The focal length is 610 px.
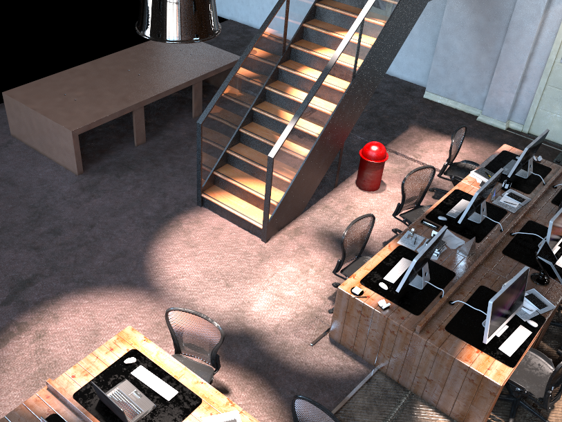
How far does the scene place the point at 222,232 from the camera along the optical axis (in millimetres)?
7924

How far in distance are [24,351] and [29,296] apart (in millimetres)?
794

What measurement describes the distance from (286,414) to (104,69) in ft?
21.5

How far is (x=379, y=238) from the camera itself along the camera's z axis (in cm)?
809

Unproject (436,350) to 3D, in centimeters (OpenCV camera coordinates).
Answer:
(143, 128, 571)

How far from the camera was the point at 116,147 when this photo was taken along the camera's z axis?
939 cm

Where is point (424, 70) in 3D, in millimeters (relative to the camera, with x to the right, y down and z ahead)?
(2716, -2676, 11831)

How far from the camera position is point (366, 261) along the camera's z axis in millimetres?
6981

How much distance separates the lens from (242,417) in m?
4.90

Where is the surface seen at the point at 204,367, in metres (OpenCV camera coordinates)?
(-0.71, 1.44, 5.63)

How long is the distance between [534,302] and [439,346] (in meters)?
1.25

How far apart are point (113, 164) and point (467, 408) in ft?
19.3

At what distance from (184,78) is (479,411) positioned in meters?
6.65

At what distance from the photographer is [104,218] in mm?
7966

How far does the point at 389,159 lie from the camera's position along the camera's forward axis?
31.9 feet

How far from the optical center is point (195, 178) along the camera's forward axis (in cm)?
887

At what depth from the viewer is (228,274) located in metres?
7.30

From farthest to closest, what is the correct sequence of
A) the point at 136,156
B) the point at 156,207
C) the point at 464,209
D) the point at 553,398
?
the point at 136,156, the point at 156,207, the point at 464,209, the point at 553,398

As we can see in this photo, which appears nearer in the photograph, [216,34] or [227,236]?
[216,34]

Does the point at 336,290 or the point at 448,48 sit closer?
the point at 336,290

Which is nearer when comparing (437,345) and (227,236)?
(437,345)

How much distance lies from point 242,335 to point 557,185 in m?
4.54

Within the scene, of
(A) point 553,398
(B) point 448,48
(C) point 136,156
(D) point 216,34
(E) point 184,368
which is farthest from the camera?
(B) point 448,48
